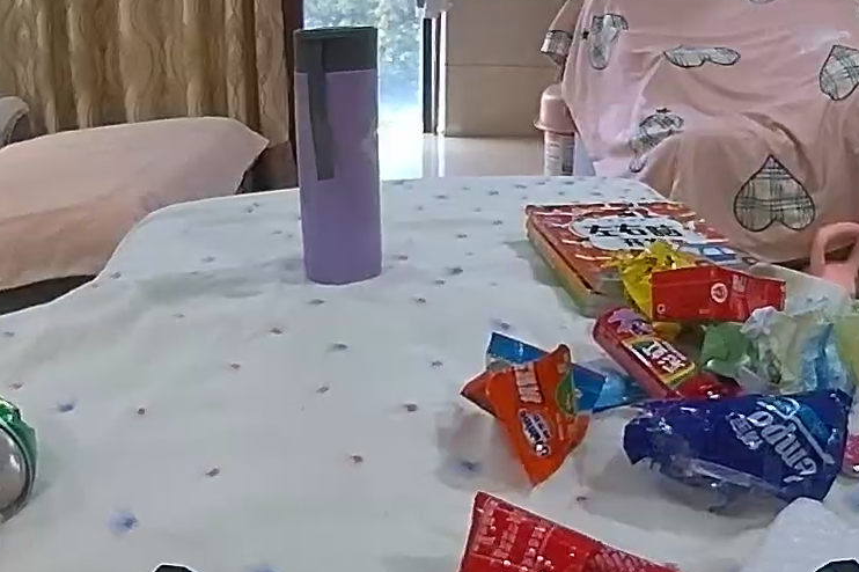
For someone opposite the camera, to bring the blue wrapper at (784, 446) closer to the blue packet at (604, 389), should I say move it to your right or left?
Right.

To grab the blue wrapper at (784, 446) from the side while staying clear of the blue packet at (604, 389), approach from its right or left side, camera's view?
Right.

